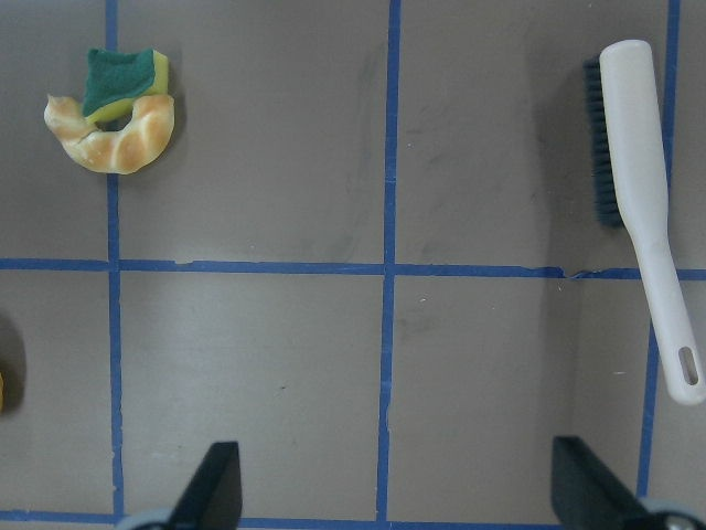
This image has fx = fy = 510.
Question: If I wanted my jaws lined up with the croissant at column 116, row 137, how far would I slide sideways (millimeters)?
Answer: Best guess: 209 millimeters to the left.

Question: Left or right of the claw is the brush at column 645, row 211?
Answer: My answer: right.

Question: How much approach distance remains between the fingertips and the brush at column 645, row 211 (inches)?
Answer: About 9.4 inches.

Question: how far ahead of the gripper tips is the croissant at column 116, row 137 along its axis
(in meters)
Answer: Looks like 0.272 meters.

